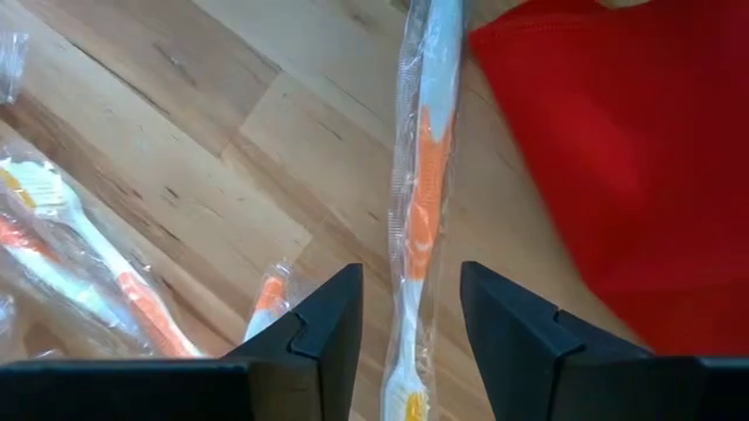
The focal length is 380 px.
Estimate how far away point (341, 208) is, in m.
0.144
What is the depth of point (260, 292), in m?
0.147
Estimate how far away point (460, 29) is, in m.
0.136
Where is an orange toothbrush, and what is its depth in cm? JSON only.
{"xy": [424, 200], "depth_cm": 13.5}
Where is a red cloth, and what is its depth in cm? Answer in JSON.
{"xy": [619, 152], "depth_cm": 12.1}
